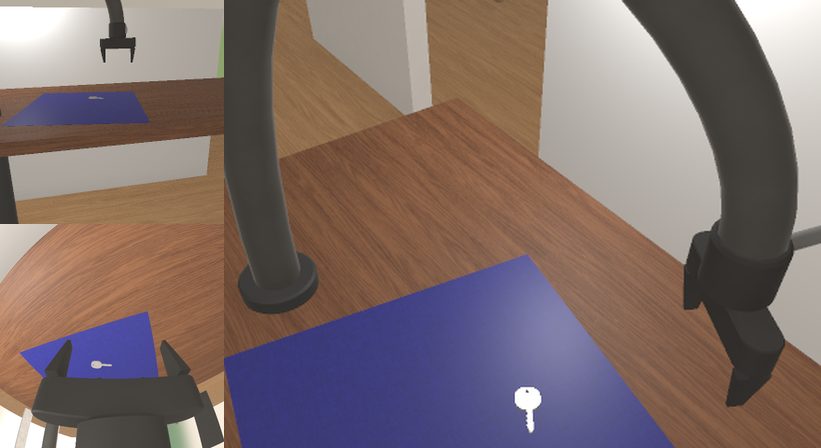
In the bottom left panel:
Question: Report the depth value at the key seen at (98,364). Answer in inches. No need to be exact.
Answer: Close to 13 inches.

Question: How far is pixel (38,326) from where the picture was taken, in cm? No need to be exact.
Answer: Around 26 centimetres.

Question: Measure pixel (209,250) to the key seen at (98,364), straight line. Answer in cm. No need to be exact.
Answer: approx 36 centimetres

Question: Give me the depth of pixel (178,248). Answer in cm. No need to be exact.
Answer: The depth is 17 centimetres.

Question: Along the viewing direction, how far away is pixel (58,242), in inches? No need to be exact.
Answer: Depth: 6 inches.

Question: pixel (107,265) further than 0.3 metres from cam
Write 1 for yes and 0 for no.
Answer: 0

